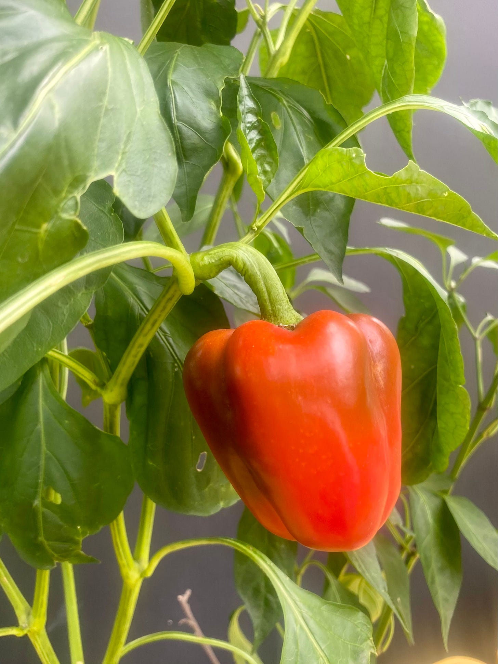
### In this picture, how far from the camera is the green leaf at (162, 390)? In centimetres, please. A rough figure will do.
About 29 centimetres

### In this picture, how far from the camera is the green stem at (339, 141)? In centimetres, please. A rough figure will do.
About 24 centimetres

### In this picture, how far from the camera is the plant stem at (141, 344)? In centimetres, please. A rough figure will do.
About 26 centimetres

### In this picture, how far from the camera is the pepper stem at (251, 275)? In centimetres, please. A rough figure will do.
About 25 centimetres

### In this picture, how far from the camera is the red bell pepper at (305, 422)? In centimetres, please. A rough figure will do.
About 23 centimetres

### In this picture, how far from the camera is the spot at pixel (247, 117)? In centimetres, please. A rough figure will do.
About 24 centimetres

